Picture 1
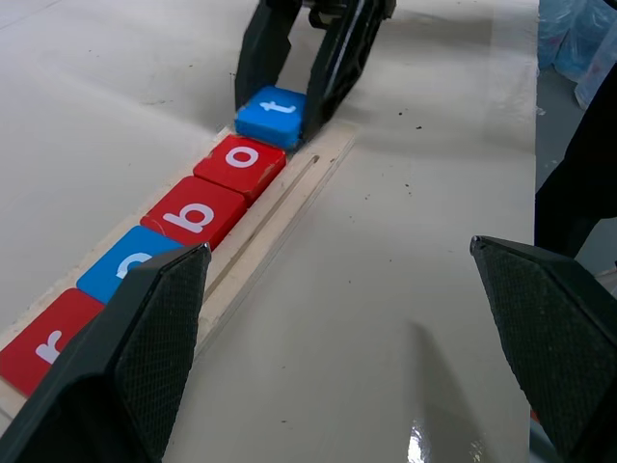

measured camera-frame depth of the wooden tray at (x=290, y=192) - 16.5 cm
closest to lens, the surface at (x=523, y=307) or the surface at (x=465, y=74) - the surface at (x=523, y=307)
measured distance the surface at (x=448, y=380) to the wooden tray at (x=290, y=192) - 9.4 cm
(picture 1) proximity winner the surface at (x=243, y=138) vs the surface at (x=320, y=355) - the surface at (x=320, y=355)
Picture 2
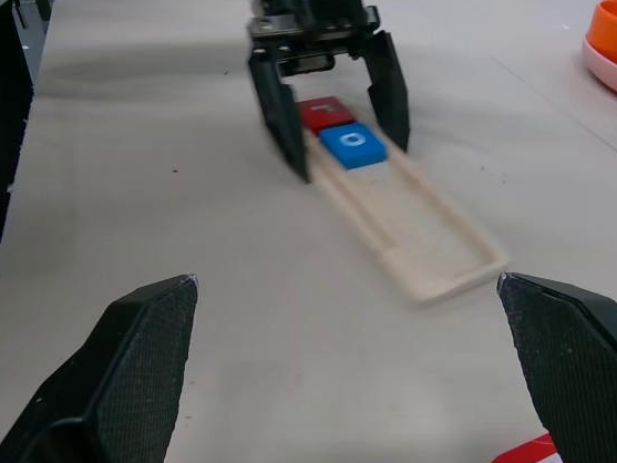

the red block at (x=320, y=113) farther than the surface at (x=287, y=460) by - 14.8 cm
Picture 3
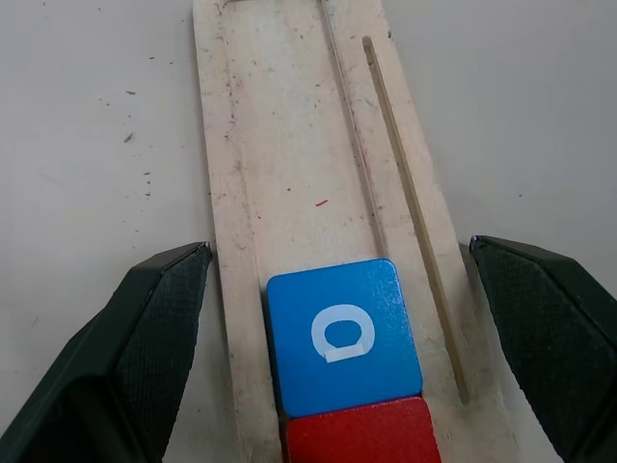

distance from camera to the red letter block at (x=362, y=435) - 8.0 cm
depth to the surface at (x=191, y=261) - 8.9 cm
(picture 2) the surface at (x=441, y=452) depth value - 13.6 cm
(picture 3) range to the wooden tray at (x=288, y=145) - 11.0 cm
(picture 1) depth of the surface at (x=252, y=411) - 11.1 cm
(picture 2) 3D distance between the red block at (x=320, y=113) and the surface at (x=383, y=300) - 14.6 cm
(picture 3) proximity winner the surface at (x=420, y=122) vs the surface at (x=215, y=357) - the surface at (x=215, y=357)
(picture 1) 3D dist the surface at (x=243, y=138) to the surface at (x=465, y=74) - 15.0 cm
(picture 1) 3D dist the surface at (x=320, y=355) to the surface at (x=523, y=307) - 6.4 cm
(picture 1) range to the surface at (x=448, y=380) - 11.7 cm
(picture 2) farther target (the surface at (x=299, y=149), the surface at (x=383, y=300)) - the surface at (x=299, y=149)
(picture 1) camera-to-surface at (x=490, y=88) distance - 22.3 cm
